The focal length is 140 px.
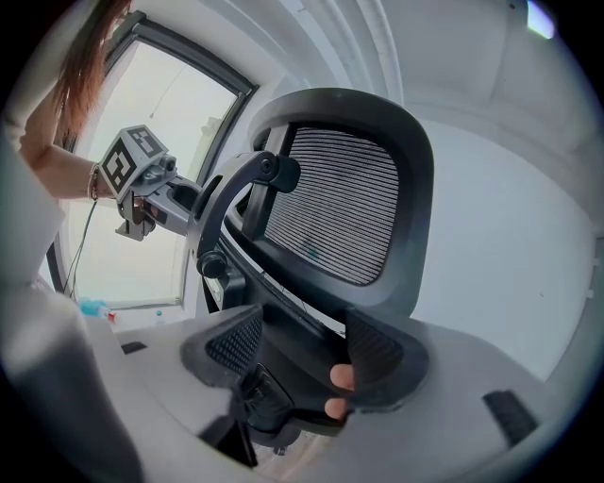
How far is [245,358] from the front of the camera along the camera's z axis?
0.219ft

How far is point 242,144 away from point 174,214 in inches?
23.34

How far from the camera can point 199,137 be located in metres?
0.60

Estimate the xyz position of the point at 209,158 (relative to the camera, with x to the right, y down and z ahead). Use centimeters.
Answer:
(-52.0, -45.2, 64.4)

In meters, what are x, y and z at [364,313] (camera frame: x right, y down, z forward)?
(0.036, 0.043, 0.073)

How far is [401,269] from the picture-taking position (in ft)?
0.30

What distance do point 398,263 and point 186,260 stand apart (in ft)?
3.36

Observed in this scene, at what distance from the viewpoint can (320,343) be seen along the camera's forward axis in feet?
0.26

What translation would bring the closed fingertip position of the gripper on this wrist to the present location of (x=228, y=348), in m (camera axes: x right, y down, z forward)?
(-0.029, 0.000, -0.052)

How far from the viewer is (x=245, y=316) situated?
0.233 ft

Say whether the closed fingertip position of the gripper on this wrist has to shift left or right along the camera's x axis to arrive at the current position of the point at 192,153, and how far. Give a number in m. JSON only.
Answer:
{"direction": "left", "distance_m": 0.624}

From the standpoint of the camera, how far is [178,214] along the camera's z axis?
0.479 feet

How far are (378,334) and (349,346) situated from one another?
0.03 meters

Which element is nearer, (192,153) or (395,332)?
(395,332)

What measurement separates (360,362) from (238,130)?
90.4cm

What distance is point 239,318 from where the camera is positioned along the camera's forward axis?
6.6 cm

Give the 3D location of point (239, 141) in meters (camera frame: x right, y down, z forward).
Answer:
(-0.306, -0.475, 0.573)

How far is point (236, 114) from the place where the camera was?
0.62 metres

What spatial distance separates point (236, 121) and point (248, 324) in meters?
0.96

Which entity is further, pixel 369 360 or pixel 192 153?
pixel 192 153

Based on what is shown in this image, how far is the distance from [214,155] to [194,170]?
0.14 meters

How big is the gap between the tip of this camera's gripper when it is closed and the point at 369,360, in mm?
65

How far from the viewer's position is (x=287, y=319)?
0.09 m
